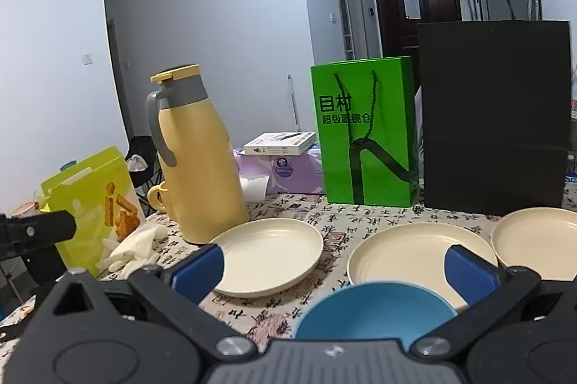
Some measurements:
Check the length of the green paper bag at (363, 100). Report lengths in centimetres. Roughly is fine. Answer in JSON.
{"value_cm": 28}
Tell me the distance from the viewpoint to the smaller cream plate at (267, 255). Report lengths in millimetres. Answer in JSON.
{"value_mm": 553}
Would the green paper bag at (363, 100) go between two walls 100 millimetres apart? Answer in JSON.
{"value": false}
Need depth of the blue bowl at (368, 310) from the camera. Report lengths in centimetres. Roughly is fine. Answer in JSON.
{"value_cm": 34}
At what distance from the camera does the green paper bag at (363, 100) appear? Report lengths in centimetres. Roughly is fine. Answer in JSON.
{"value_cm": 61}
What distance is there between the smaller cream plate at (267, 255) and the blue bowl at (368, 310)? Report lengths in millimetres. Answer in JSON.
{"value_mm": 258}
